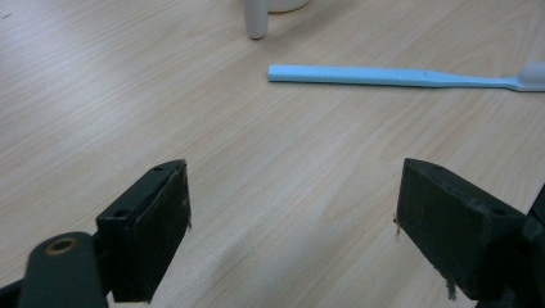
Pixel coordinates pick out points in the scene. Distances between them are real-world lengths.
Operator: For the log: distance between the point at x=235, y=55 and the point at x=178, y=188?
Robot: 14.6 centimetres
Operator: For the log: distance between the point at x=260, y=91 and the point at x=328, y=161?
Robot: 6.7 centimetres
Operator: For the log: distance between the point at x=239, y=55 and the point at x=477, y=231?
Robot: 18.3 centimetres
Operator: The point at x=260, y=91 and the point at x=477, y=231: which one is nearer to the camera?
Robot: the point at x=477, y=231
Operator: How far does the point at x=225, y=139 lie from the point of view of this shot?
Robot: 16.2 centimetres
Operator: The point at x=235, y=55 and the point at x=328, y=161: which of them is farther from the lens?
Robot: the point at x=235, y=55
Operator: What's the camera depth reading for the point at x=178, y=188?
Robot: 8.7 centimetres
